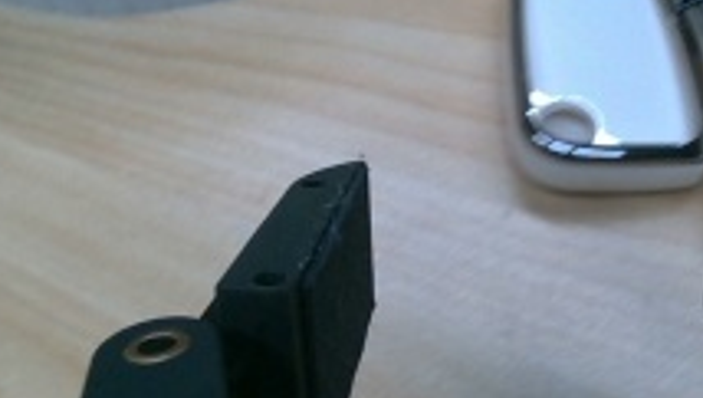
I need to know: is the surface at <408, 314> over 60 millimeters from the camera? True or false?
True.

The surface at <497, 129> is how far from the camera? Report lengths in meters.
0.159 meters.

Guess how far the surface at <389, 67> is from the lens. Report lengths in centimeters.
17.4 centimeters.

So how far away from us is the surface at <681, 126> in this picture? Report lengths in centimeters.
13.6 centimeters.

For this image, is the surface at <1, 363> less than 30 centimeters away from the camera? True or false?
True.

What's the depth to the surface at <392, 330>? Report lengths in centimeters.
13.8 centimeters.

